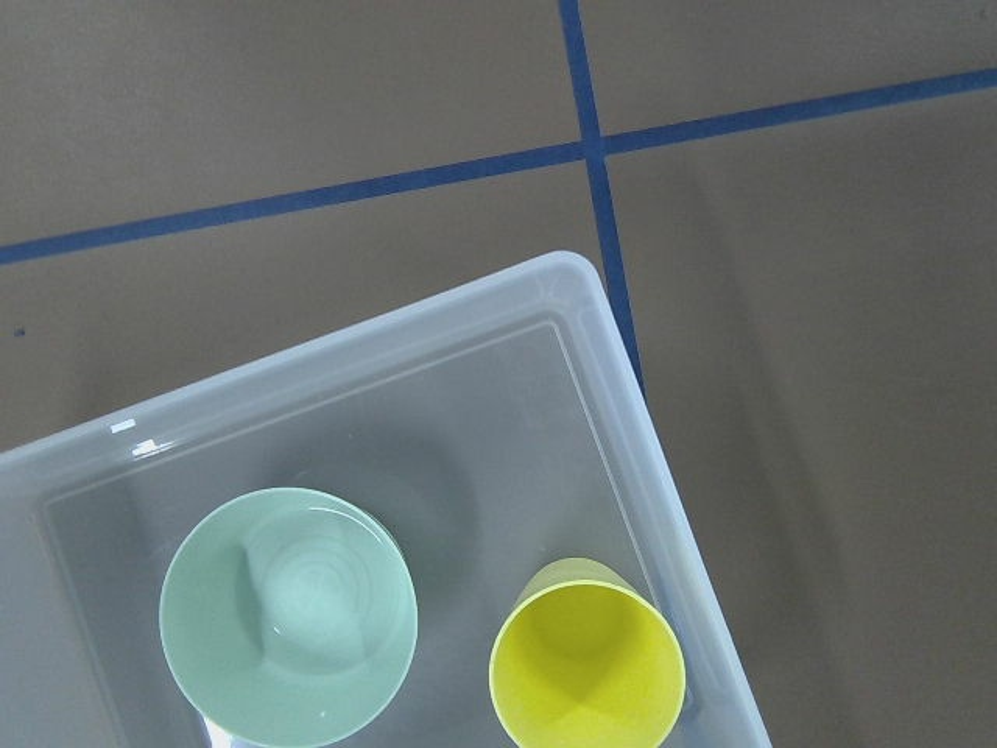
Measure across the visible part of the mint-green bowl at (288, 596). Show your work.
True size: about 12.1 cm
Edge pixels: (159, 617), (416, 617)
Size in the image = 416 - 159 = 257 px
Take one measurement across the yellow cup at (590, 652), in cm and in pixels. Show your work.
True size: about 7.9 cm
Edge pixels: (493, 652), (679, 652)
Size in the image = 679 - 493 = 186 px
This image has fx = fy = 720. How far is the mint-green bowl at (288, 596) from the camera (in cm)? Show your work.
Depth = focal length * true size / size in the image = 720 * 12.1 / 257 = 33.9 cm
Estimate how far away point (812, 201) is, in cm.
36.9
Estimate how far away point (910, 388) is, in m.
0.37
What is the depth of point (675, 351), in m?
0.37
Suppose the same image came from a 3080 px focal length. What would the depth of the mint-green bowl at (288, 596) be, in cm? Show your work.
Depth = focal length * true size / size in the image = 3080 * 12.1 / 257 = 145.0 cm
